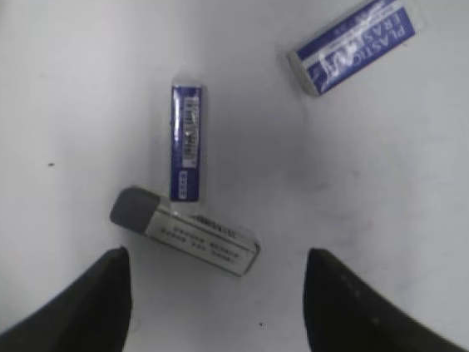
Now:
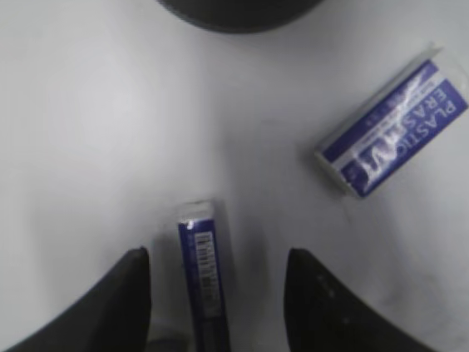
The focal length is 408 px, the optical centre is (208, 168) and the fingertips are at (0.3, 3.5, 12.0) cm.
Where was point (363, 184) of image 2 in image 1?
[322, 83]
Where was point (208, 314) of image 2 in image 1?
[185, 164]
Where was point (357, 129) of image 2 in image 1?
[328, 36]
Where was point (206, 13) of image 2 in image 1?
out of view
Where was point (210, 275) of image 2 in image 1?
[192, 133]
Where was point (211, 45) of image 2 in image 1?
out of view
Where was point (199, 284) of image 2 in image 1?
[181, 138]
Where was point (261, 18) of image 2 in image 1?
out of view
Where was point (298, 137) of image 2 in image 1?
[278, 39]
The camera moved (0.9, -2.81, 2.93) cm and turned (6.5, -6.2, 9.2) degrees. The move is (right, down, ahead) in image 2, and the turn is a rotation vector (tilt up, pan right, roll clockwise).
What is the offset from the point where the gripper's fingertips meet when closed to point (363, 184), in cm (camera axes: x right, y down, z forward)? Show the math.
Match in image 1: (322, 83)
Lens distortion: small
Without the rotation = (322, 83) rotated by (-6.5, 6.2, -9.2) degrees = (356, 107)
Disparity in y = 107 - 184 = -77 px
Pixels from centre = 107 - 168 = -61 px
Depth = (focal length * move down - pixels from centre * move ahead) / disparity = (408 * (-2.81) - (-61) * 2.93) / (-77) = (-1146.48 - (-178.73)) / (-77) = -967.75 / (-77) = 12.6 cm
Right of the camera = (x - centre x) * depth / focal length = (363 - 208) * 12.6 / 408 = 4.8 cm
Down from the camera = (y - centre y) * depth / focal length = (184 - 168) * 12.6 / 408 = 0.5 cm
Offset = (right, down, depth) - fingertips = (4.8, 0.5, 12.6) - (0.3, 3.5, 12.0) = (4.5, -3.0, 0.6) cm
Would the fingertips close on that exact spot? no
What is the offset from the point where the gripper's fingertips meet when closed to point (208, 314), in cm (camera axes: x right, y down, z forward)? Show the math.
Match in image 1: (185, 164)
Lens distortion: small
Without the rotation = (185, 164) rotated by (-6.5, 6.2, -9.2) degrees = (232, 210)
Disparity in y = 210 - 314 = -104 px
Pixels from centre = 210 - 168 = 42 px
Depth = (focal length * move down - pixels from centre * move ahead) / disparity = (408 * (-2.81) - 42 * 2.93) / (-104) = (-1146.48 - 123.06) / (-104) = -1269.54 / (-104) = 12.2 cm
Right of the camera = (x - centre x) * depth / focal length = (208 - 208) * 12.2 / 408 = 0.0 cm
Down from the camera = (y - centre y) * depth / focal length = (314 - 168) * 12.2 / 408 = 4.4 cm
Offset = (right, down, depth) - fingertips = (0.0, 4.4, 12.2) - (0.3, 3.5, 12.0) = (-0.3, 0.9, 0.2) cm
Would the fingertips close on that exact spot? yes
